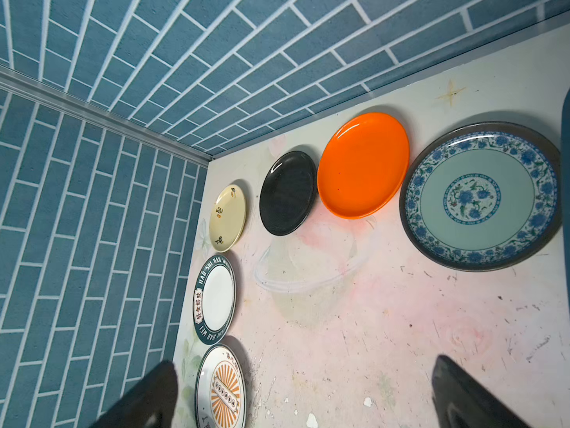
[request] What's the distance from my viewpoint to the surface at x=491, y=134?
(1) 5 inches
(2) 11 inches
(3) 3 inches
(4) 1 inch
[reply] (2)
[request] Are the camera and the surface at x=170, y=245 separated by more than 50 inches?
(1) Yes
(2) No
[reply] (2)
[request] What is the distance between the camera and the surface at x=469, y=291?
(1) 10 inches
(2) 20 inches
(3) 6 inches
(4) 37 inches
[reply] (1)
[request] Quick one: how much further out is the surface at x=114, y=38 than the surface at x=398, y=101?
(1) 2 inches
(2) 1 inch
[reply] (1)
